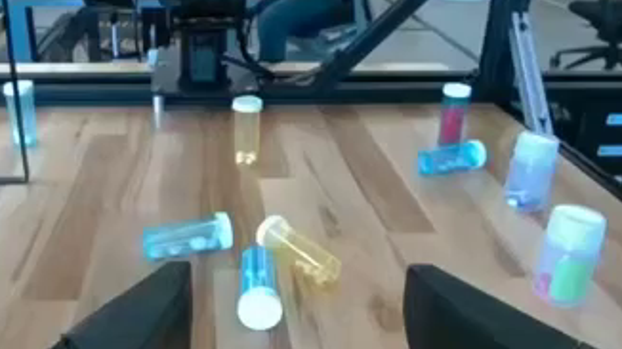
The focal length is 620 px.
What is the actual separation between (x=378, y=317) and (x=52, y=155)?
36.4cm

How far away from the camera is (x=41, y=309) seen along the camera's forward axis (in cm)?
37.5

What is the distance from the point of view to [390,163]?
0.614m

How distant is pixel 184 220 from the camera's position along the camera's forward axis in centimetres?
48.7

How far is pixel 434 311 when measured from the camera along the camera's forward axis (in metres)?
0.094

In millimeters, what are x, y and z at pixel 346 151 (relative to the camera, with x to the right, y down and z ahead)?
(34, -23, 633)

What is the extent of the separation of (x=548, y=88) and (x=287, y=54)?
330 millimetres

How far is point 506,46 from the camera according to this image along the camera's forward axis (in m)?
0.766

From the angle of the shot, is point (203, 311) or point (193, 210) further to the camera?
point (193, 210)

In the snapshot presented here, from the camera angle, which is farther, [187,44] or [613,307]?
[187,44]

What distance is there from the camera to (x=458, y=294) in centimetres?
9.3

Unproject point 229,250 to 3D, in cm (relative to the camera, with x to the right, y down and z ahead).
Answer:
(-6.0, 5.6, 45.1)

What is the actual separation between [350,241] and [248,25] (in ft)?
1.146

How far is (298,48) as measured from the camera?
761 millimetres

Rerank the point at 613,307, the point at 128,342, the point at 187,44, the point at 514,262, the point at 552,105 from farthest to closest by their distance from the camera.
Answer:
1. the point at 552,105
2. the point at 187,44
3. the point at 514,262
4. the point at 613,307
5. the point at 128,342

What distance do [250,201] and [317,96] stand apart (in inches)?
10.57

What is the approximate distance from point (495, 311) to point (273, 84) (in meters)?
0.675

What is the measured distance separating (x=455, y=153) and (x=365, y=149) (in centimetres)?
9.1

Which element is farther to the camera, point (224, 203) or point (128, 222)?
point (224, 203)

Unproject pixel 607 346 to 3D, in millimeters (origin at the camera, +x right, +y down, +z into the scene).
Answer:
(177, 104, 386)

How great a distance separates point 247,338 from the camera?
0.367 m

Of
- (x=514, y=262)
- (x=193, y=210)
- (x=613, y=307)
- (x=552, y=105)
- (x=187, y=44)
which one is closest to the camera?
(x=613, y=307)

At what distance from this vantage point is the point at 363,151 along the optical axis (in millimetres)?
636
